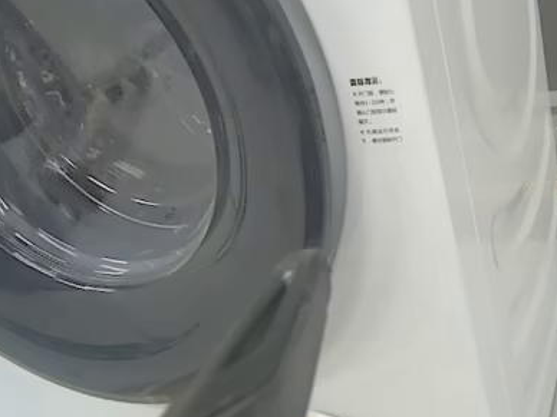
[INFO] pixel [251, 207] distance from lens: 21.1 in
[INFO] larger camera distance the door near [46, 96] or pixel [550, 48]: pixel [550, 48]
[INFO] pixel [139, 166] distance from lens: 25.3 in
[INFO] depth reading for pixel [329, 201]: 19.3 in
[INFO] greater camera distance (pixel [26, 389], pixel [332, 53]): pixel [26, 389]
